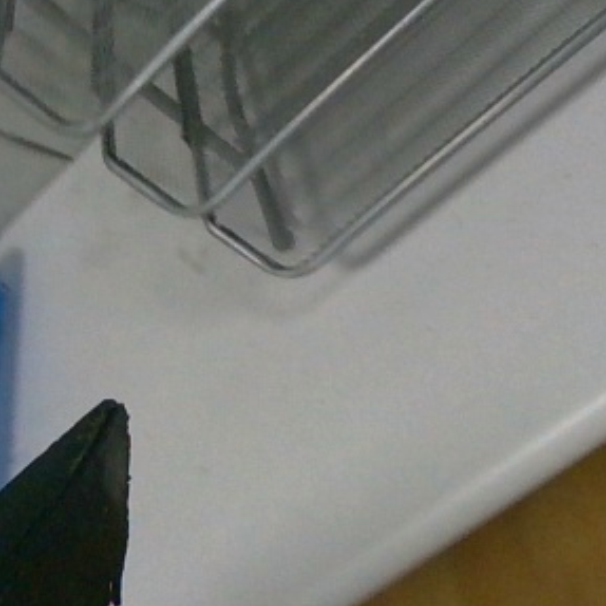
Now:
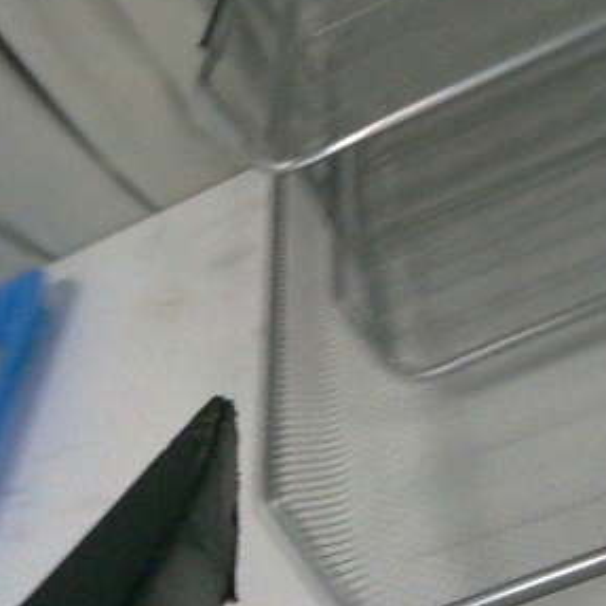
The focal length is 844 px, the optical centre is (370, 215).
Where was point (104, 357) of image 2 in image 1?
[61, 315]
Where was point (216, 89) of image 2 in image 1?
[7, 71]
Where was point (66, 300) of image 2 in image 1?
[17, 270]
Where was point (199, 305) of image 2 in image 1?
[127, 240]
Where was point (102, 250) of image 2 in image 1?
[34, 211]
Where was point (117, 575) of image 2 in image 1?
on the gripper
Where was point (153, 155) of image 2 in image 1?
hidden
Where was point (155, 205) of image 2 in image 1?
[65, 154]
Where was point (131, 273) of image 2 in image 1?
[64, 226]
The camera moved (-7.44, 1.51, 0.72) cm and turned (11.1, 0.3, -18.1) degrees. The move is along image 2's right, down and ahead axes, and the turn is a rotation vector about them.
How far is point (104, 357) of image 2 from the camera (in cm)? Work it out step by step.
Same point in image 1: (61, 315)
Lens distortion: small
With the camera's turn undone = (61, 315) rotated by (-11.1, -0.3, 18.1) degrees = (4, 377)
Parallax in x = 4 − 104 = -100 px
Pixels from centre = 4 − 370 = -366 px
Depth = (focal length × move right − pixels from centre × move ahead) / parallax = (844 × (-7.44) − (-366) × 0.72) / (-100) = (-6279.36 − (-263.52)) / (-100) = -6015.84 / (-100) = 60.2 cm
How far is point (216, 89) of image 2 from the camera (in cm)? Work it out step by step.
Same point in image 1: (7, 71)
Lens distortion: small
With the camera's turn undone = (7, 71) rotated by (-11.1, -0.3, 18.1) degrees = (47, 130)
Parallax in x = 47 − 216 = -169 px
Pixels from centre = 47 − 370 = -323 px
Depth = (focal length × move right − pixels from centre × move ahead) / parallax = (844 × (-7.44) − (-323) × 0.72) / (-169) = (-6279.36 − (-232.56)) / (-169) = -6046.8 / (-169) = 35.8 cm
